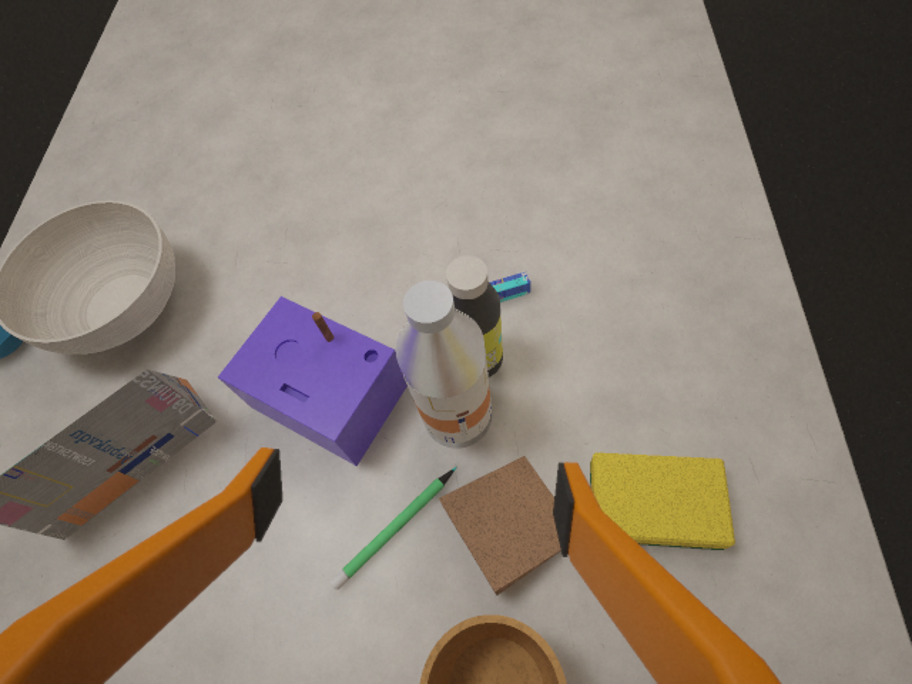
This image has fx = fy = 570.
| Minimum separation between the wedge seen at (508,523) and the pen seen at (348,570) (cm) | 1.2 |
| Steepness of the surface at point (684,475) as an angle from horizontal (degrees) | 0 |
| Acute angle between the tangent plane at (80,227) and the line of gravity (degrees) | 11 |
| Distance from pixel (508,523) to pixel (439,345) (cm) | 16.9 |
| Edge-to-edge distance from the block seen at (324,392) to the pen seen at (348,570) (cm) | 5.8 |
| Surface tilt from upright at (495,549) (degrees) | 65 |
